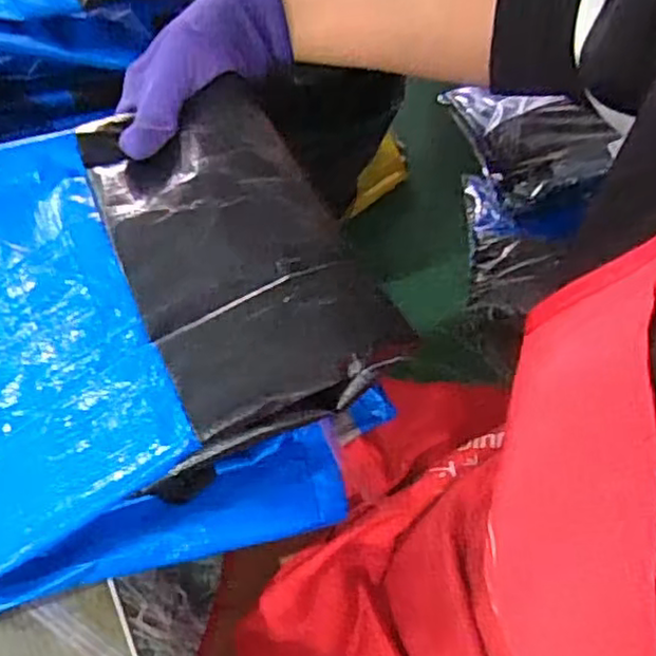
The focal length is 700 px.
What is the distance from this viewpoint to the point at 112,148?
416mm

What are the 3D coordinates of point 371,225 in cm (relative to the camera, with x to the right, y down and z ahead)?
(6.9, -16.9, 123.6)

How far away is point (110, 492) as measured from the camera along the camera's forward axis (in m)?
0.33

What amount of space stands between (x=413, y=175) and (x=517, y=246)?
293 millimetres

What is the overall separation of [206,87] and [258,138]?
5.3 centimetres

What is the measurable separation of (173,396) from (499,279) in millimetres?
764

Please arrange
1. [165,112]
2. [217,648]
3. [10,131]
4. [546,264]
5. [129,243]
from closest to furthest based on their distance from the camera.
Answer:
1. [129,243]
2. [165,112]
3. [217,648]
4. [10,131]
5. [546,264]

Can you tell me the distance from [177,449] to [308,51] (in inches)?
11.09

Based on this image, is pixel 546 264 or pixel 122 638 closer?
pixel 122 638

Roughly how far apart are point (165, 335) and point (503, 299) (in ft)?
2.43

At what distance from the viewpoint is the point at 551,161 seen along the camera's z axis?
43.35 inches

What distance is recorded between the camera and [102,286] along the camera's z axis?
1.165ft

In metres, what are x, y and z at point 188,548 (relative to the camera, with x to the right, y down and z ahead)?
(-0.081, 0.128, 0.392)

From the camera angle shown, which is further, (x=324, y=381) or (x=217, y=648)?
(x=217, y=648)

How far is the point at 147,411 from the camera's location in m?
0.33

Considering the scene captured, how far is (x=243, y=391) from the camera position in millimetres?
330

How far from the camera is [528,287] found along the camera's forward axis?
1009mm

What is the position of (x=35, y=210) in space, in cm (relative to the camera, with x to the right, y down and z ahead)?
(-16.7, -6.7, 39.6)

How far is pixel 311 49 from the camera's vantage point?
18.58 inches

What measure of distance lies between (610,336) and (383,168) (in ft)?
3.19

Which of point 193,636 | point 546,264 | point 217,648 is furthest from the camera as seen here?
point 546,264

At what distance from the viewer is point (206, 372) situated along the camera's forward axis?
1.092 feet

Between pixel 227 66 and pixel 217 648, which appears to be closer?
pixel 227 66
